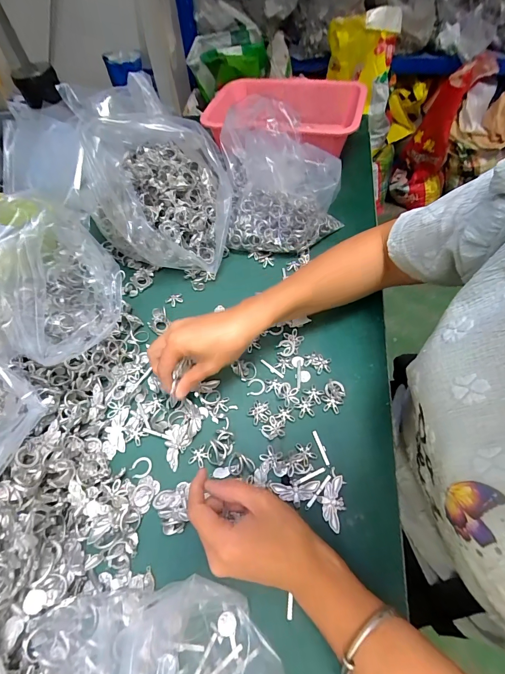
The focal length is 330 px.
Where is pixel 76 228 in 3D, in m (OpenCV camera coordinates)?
(-0.324, -0.199, 0.604)

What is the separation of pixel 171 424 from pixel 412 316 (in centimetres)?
117.1

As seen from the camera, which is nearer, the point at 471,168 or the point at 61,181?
the point at 61,181

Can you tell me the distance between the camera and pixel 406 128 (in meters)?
1.592

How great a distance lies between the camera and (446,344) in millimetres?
250

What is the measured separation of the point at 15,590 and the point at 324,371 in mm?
344

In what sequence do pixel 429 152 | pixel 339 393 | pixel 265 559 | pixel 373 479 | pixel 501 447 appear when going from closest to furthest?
pixel 501 447, pixel 265 559, pixel 373 479, pixel 339 393, pixel 429 152

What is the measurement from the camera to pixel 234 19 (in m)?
1.351

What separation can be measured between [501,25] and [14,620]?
2182 millimetres

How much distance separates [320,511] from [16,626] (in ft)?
0.845

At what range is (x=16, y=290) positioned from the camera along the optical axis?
303 millimetres

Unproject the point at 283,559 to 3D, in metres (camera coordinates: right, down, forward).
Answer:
(0.023, 0.165, 0.244)

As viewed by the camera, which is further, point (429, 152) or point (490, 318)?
point (429, 152)

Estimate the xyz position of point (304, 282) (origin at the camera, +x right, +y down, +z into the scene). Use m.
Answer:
(0.057, -0.059, 0.353)

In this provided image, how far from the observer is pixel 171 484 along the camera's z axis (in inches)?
13.54

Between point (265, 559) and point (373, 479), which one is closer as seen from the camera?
point (265, 559)

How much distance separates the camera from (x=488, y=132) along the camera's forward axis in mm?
1413

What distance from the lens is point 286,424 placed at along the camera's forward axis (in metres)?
0.367

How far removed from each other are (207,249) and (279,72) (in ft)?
4.700

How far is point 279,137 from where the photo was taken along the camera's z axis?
0.527m

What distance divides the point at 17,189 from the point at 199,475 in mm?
652

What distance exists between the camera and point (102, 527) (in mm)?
311

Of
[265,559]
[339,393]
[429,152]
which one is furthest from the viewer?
[429,152]
